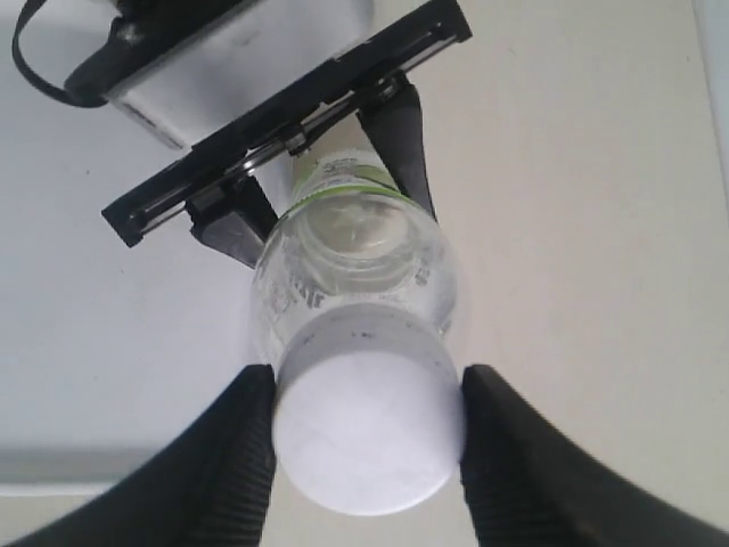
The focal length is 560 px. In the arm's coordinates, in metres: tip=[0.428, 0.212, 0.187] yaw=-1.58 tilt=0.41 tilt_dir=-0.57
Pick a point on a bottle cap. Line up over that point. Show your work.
Bottle cap: at (367, 416)
Where the gripper would land: (273, 302)
Error right in the picture ≈ -0.006 m, ignoring height (the point only appears right of the landing spot because of the viewpoint)
Error up in the picture ≈ 0.005 m, ignoring height (the point only appears below the landing spot because of the viewpoint)
Picture right, in the arm's axes = (cos(yaw), sin(yaw)) = (cos(-1.58), sin(-1.58)) = (-0.009, -1.000)
Picture up, in the arm's axes = (-sin(yaw), cos(yaw)) = (1.000, -0.009)
Move = error right · picture right + error up · picture up = -0.006 · (-0.009, -1.000) + 0.005 · (1.000, -0.009) = (0.005, 0.006) m
Goal = tip + move = (0.428, 0.212) + (0.005, 0.006) = (0.433, 0.218) m
Length of the move = √(0.005² + 0.006²) = 0.008 m
Lined up to begin with (within 0.02 m)? 0.008 < 0.02, so yes
